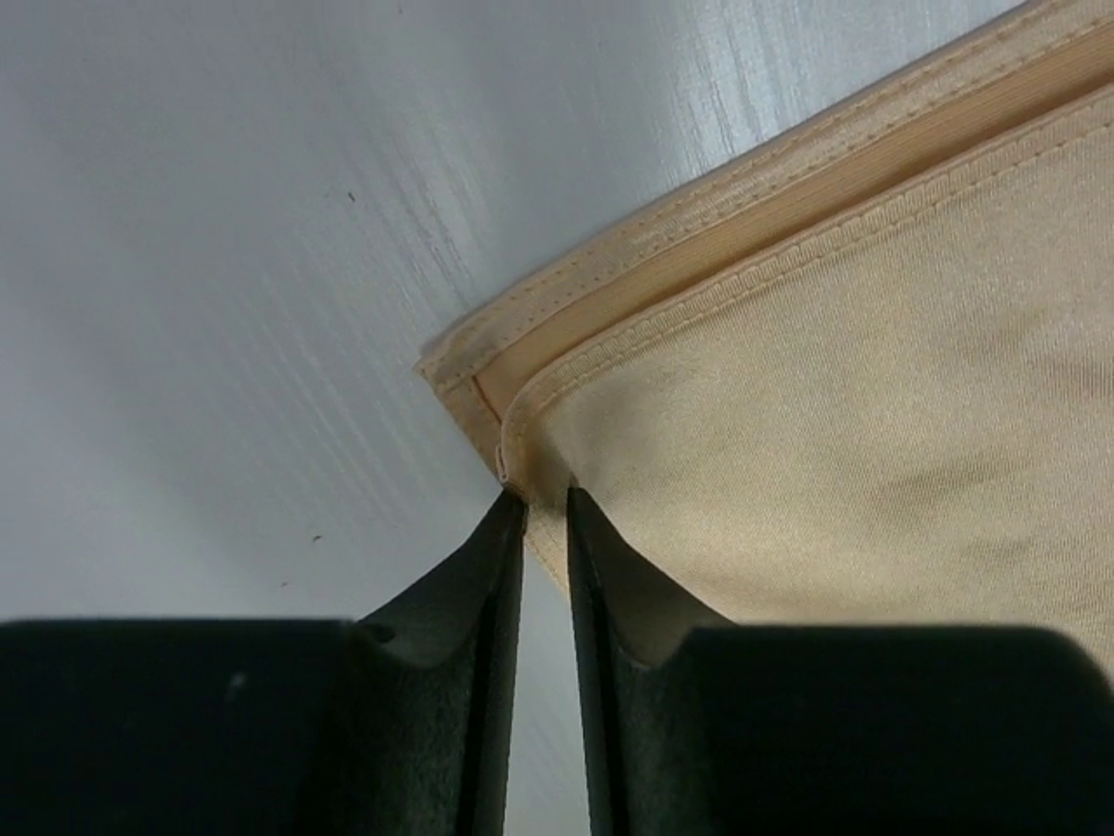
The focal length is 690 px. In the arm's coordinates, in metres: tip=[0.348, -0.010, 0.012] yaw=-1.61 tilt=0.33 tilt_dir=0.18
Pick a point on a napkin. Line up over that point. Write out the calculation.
Napkin: at (836, 347)
Going straight down, the gripper lands at: (543, 505)
Offset right in the picture ≈ 0.054 m
Offset up in the picture ≈ 0.041 m
Picture right, in the arm's axes = (cos(yaw), sin(yaw)) = (cos(-1.61), sin(-1.61)) = (-0.039, -0.999)
Picture up, in the arm's axes = (-sin(yaw), cos(yaw)) = (0.999, -0.039)
Move = offset right · picture right + offset up · picture up = 0.054 · (-0.039, -0.999) + 0.041 · (0.999, -0.039) = (0.039, -0.056) m
Goal = tip + move = (0.348, -0.010) + (0.039, -0.056) = (0.387, -0.066) m
Distance to move = √(0.039² + (-0.056)²) = 0.068 m
Lined up to begin with (within 0.02 m)? 0.068 ≥ 0.02, so no
